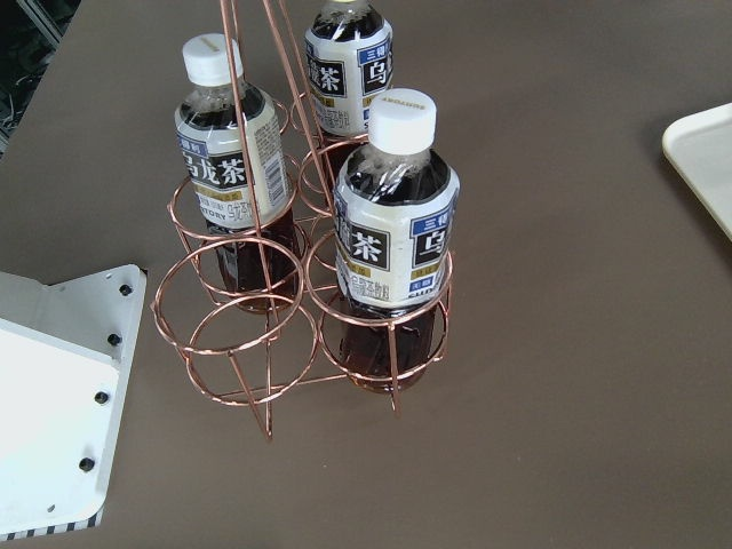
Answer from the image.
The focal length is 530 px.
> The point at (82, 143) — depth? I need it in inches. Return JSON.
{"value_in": 29.9}
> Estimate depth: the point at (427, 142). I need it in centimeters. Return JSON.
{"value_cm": 26.5}
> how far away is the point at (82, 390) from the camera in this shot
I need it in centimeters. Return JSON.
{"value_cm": 48.0}
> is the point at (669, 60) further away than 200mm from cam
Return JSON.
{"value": true}
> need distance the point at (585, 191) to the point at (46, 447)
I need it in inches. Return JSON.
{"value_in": 21.1}
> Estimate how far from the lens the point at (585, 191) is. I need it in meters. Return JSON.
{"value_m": 0.486}
